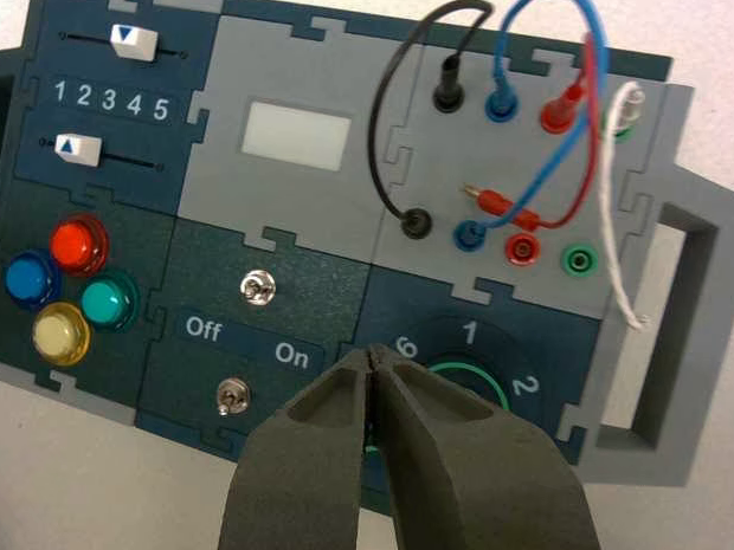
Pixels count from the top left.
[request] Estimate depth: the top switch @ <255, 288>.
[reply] 23.5 centimeters
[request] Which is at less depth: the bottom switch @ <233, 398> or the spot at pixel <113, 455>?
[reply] the bottom switch @ <233, 398>
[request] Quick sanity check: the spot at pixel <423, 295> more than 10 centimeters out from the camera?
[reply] yes
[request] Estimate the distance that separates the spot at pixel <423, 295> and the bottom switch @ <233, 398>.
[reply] 10.1 centimeters
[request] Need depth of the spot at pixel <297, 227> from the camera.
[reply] 23.4 centimeters
